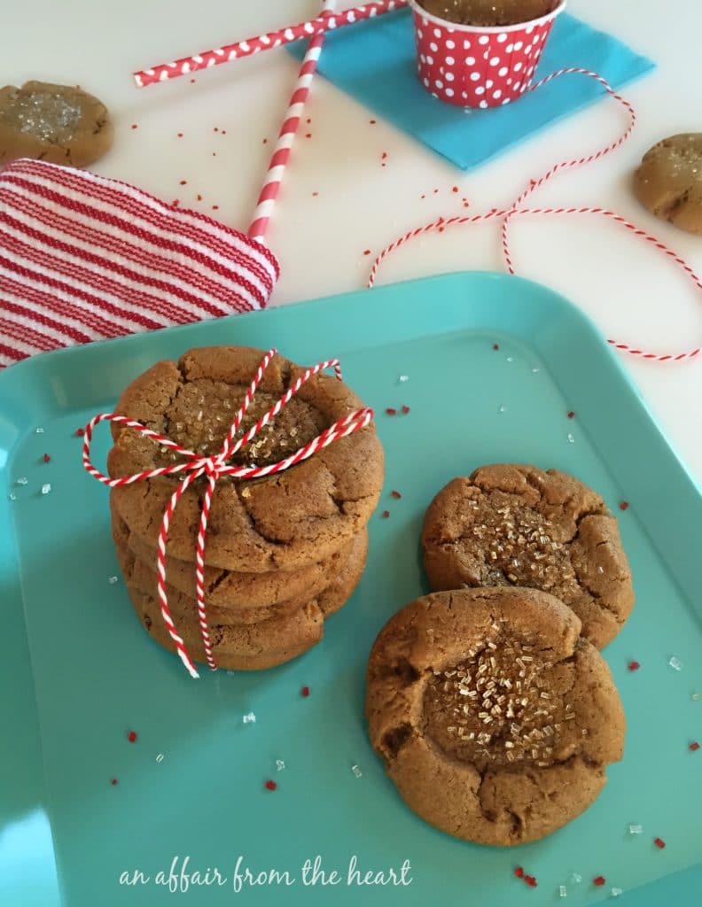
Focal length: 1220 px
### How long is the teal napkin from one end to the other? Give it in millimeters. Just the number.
160

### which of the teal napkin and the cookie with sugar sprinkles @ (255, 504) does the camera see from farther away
teal napkin

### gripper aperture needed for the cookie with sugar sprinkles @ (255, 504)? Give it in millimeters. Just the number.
76

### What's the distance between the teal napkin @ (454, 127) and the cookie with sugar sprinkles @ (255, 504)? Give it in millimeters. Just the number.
255

